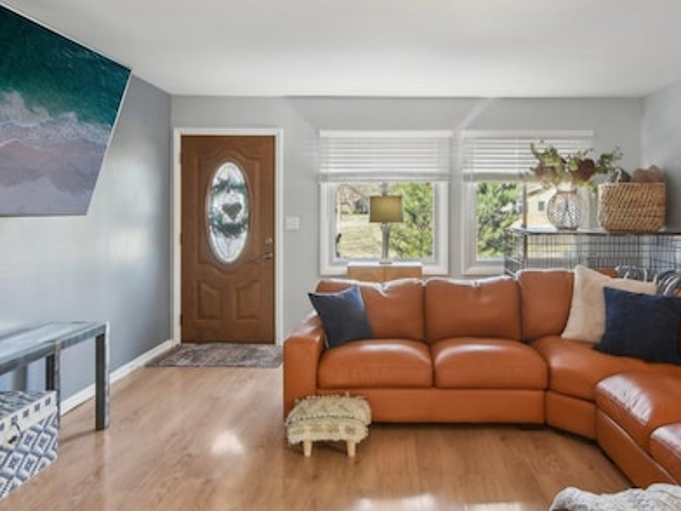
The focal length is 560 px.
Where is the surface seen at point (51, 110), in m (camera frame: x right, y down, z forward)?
(-1.53, -0.77, 2.91)

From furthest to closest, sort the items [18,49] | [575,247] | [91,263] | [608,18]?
[575,247] → [91,263] → [608,18] → [18,49]

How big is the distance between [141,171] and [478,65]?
2898 millimetres

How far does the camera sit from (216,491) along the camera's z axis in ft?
8.87

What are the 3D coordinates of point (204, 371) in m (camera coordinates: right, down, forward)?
(-1.13, 0.95, 4.68)

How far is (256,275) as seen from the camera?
18.1 ft

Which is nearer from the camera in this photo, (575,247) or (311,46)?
(311,46)

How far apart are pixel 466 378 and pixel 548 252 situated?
2.45 meters

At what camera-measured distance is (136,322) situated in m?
4.75

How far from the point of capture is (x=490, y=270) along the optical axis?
5.56 m

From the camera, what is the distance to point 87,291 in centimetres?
397

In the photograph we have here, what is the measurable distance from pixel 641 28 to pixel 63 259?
3.90 meters

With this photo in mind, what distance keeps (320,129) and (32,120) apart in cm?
301

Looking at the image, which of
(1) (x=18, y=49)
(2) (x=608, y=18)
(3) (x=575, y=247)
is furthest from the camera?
(3) (x=575, y=247)

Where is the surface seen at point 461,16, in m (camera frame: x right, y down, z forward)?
(0.67, -1.34, 3.10)

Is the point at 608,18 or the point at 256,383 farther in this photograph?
the point at 256,383

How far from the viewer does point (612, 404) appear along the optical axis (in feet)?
9.45

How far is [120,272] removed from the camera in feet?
14.6

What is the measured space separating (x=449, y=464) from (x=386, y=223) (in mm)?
2596

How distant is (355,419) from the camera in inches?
121

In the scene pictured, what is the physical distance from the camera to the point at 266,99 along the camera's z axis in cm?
541

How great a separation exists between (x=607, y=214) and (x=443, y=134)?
5.40 ft

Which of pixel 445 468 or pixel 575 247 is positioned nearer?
pixel 445 468
